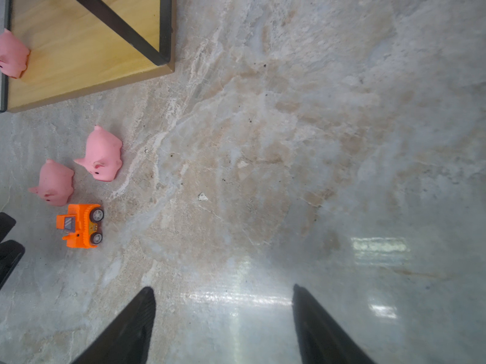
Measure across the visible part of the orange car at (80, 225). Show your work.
Physical size ≈ 4.1 cm
Endpoints: (80, 204), (80, 247)
Size in the image = 247 − 204 = 43 px
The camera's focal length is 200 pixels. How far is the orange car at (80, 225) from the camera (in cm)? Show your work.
Depth = focal length × physical size / size in the image = 200 × 4.1 / 43 = 19.1 cm
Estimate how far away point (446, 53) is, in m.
0.12
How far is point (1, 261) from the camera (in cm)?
15.5
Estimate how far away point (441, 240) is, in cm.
11.3
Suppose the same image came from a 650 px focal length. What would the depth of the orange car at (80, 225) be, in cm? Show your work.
Depth = focal length × physical size / size in the image = 650 × 4.1 / 43 = 62.0 cm
